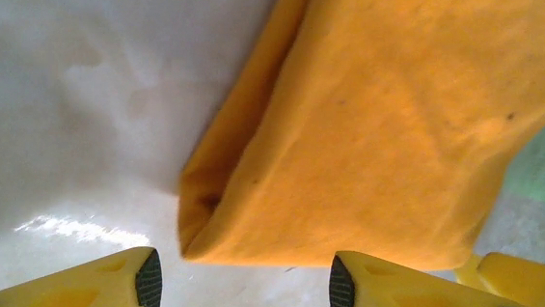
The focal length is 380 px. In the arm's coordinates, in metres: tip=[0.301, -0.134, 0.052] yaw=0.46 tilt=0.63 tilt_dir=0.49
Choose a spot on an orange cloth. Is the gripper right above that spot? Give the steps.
Orange cloth: at (397, 78)
Where the gripper would land: (180, 200)
Offset right in the picture ≈ 0.089 m
Offset up in the picture ≈ 0.026 m
Picture right, in the arm's axes = (cos(yaw), sin(yaw)) = (cos(0.46), sin(0.46)) = (0.896, 0.444)
Picture up, in the arm's axes = (-sin(yaw), cos(yaw)) = (-0.444, 0.896)
Move = offset right * picture right + offset up * picture up = 0.089 * (0.896, 0.444) + 0.026 * (-0.444, 0.896) = (0.068, 0.063) m
New position = tip + move = (0.301, -0.134) + (0.068, 0.063) = (0.369, -0.071) m
Length of the move = sqrt(0.068^2 + 0.063^2) = 0.093 m
Lined up (within 0.02 m)? 0.093 >= 0.02, so no
